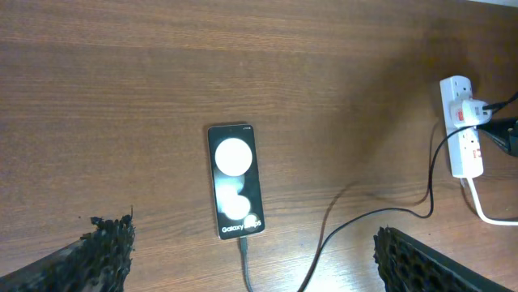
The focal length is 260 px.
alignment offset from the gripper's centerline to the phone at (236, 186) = left: 3.3 centimetres, down: 15.6 centimetres
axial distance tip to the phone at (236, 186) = 25.6 centimetres
